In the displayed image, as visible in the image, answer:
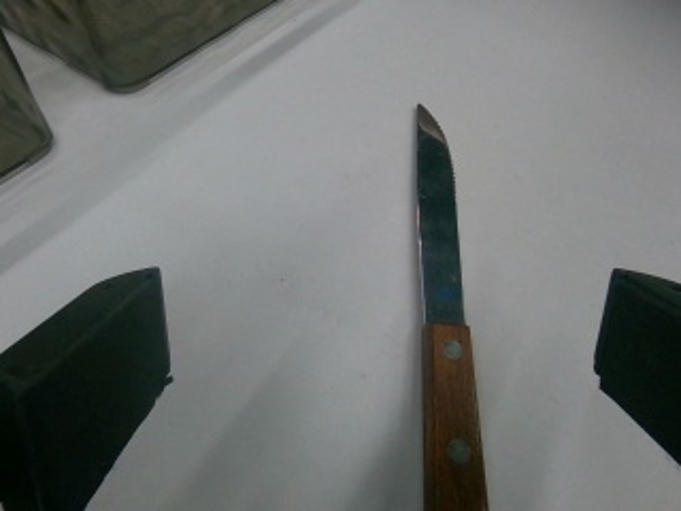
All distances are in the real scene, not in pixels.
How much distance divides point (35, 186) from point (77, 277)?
1.70 inches

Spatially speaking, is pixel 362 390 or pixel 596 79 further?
pixel 596 79

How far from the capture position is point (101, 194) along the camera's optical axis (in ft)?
0.521

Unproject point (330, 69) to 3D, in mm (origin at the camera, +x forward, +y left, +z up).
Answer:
(213, 4, 86)

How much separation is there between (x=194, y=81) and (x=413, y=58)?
105 millimetres

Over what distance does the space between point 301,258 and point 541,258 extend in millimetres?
86

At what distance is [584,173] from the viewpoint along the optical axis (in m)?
0.193

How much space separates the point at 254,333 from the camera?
0.450ft

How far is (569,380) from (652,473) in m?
0.031

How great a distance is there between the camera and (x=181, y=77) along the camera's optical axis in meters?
0.198

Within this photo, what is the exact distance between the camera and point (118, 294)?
78 millimetres

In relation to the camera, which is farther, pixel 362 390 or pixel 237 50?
pixel 237 50

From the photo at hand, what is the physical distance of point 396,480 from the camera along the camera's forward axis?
119mm

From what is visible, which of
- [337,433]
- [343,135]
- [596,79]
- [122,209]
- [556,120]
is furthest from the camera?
[596,79]

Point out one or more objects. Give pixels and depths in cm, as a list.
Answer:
- knife [447,352]: 13.0 cm

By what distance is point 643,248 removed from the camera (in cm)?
17.4

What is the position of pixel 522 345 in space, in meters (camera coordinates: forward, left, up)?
(0.145, -0.057, -0.028)

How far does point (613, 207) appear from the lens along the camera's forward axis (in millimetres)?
184
